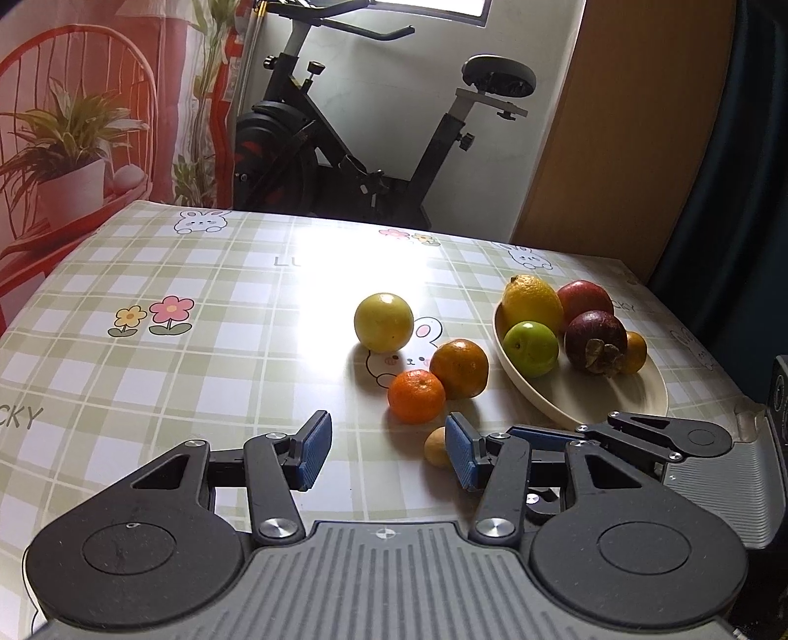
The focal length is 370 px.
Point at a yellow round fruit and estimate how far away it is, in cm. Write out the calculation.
Position in the image: (384, 316)
Opposite edges: (354, 322), (413, 322)
Span in pixels = 413 - 354 = 59 px
Real span ≈ 4.4 cm
Depth = focal length * real span / span in pixels = 370 * 4.4 / 59 = 27.6 cm
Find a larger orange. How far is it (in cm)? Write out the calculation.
Position in the image: (417, 396)
Opposite edges: (388, 402), (444, 391)
Span in pixels = sqrt((444 - 388)^2 + (402 - 391)^2) = 57 px
Real span ≈ 3.6 cm
Depth = focal length * real span / span in pixels = 370 * 3.6 / 57 = 23.4 cm
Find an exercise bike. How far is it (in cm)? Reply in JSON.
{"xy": [280, 176], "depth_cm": 111.4}
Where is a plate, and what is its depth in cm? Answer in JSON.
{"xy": [570, 396], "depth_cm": 28.2}
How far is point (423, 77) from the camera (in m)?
1.06
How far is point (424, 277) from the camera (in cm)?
39.5
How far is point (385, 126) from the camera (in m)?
1.21
